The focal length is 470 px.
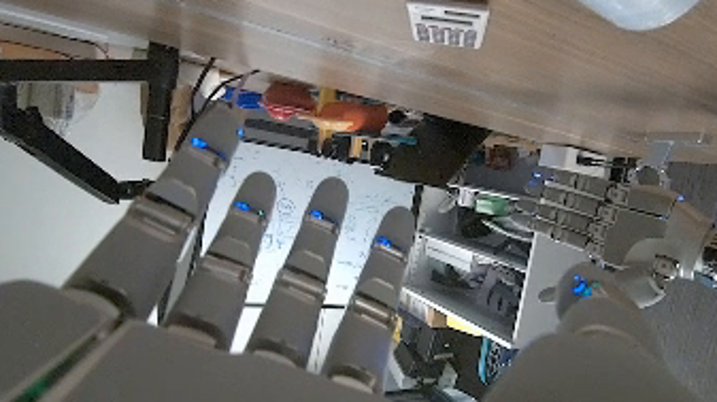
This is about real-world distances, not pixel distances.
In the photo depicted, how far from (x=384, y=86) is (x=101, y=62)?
426 millimetres

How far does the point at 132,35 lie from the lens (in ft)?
2.145

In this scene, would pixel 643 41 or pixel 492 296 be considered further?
pixel 492 296

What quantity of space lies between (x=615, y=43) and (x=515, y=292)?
2.104 m

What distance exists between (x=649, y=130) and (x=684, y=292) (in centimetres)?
171.6

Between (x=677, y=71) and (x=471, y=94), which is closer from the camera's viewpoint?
(x=677, y=71)

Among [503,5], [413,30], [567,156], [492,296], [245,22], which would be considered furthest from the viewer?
[492,296]

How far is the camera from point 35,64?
710mm

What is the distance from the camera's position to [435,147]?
3.684ft

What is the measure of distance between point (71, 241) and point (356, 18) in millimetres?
2286

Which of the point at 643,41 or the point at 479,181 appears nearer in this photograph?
the point at 643,41

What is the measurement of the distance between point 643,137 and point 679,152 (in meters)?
0.113

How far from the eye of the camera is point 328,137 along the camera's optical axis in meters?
0.944

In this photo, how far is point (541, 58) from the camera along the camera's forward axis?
42.2cm

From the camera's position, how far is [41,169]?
2.141 metres

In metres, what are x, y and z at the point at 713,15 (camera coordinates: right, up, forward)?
(0.202, 0.096, 0.275)

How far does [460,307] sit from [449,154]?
1.539 metres

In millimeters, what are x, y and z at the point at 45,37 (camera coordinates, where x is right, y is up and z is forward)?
(-642, 307, 998)

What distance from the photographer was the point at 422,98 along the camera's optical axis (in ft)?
2.480

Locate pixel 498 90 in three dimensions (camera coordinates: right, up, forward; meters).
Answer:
(0.172, 0.123, 0.587)

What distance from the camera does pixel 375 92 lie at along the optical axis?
774mm

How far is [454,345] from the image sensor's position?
2.749 m

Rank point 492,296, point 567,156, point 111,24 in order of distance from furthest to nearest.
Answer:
point 492,296 > point 567,156 > point 111,24
